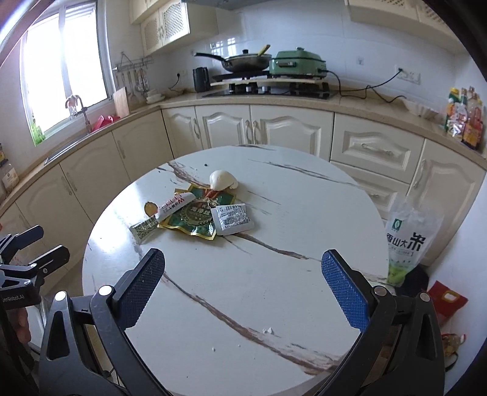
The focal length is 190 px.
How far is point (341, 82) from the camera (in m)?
0.961
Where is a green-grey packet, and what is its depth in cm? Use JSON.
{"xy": [143, 228], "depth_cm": 29.1}
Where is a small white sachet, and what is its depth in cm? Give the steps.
Location: (233, 218)
Edges: (213, 222), (248, 214)
Apparent size = sqrt((248 - 213)^2 + (222 - 214)^2) = 36 px
True size: about 5.6 cm
Distance from the camera = focal length * true size / apparent size = 190 * 5.6 / 36 = 29.6 cm
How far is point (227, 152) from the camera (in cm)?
52.5
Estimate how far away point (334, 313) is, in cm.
16.5
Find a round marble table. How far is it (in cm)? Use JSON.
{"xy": [274, 305], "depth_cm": 18.8}
